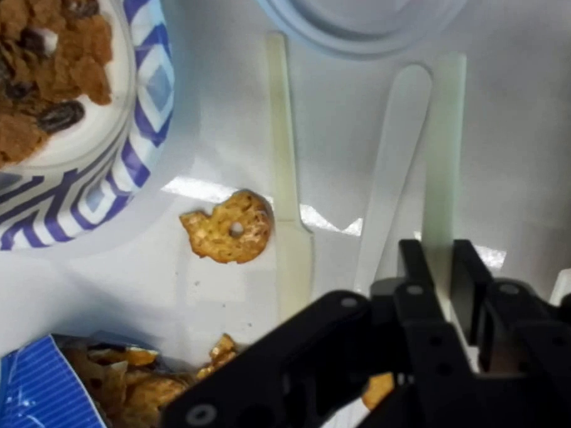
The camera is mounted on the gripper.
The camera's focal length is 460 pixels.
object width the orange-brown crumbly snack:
3.0 cm
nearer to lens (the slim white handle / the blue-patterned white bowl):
the blue-patterned white bowl
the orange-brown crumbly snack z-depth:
21.6 cm
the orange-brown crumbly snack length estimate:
4.2 cm
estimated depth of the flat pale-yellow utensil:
20.7 cm
